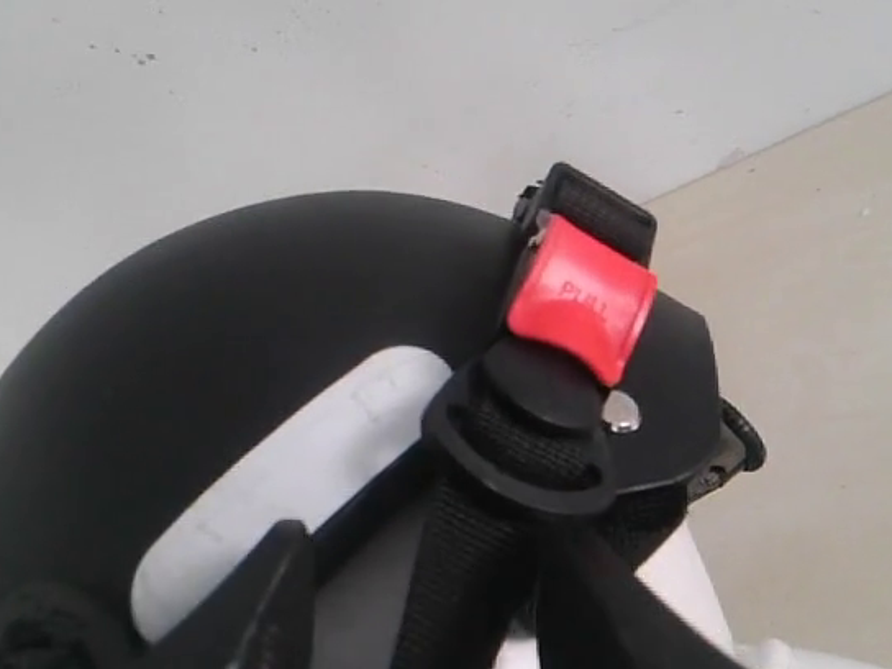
Input: Point to a black woven strap, then give the depth in centimeters.
Output: (451,640), 11.2 cm
Input: Give a pixel on the red plastic buckle, and its distance along the optical axis in centimeters.
Output: (577,305), 13.9 cm
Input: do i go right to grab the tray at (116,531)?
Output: not in frame
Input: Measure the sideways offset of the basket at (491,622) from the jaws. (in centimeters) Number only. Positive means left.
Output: no basket in view
